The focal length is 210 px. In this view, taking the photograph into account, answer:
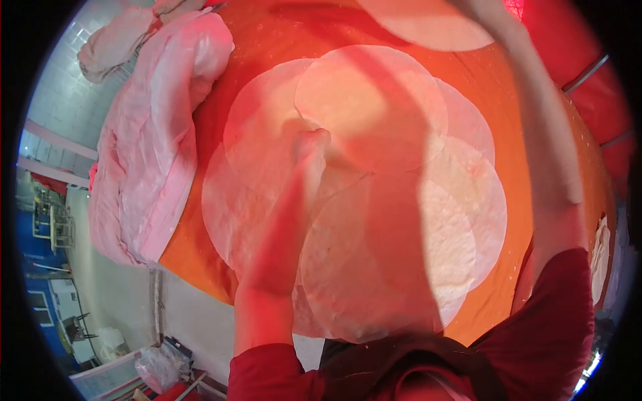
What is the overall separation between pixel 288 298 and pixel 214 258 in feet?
0.792

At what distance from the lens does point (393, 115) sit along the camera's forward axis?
420 mm

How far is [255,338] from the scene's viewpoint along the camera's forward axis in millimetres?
162

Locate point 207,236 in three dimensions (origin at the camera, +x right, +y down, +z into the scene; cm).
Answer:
(-27.1, 7.8, 39.5)

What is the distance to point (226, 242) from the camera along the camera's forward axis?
39.3cm

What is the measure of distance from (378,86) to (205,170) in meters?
0.458

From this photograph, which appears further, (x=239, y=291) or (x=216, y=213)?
(x=216, y=213)

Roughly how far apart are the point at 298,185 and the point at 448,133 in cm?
37.3

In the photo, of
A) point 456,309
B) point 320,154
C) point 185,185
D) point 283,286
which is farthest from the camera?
point 185,185

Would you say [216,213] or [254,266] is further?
[216,213]

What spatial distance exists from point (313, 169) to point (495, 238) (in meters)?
0.452

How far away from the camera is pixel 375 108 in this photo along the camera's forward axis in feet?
1.383

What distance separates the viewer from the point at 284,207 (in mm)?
260

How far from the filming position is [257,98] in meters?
0.441

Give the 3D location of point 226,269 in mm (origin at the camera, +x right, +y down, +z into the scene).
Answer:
(-218, 146, 380)

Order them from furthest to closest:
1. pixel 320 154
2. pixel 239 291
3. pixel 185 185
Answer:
pixel 185 185 > pixel 320 154 > pixel 239 291

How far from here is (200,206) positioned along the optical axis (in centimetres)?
40.5

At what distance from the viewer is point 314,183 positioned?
30.1 cm

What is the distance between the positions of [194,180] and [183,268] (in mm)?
215

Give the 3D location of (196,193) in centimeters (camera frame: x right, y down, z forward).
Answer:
(-30.9, -1.8, 41.0)

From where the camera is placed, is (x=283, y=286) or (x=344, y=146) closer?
(x=283, y=286)

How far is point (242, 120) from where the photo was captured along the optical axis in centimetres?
43.5

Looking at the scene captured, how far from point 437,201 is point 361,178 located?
0.169 m
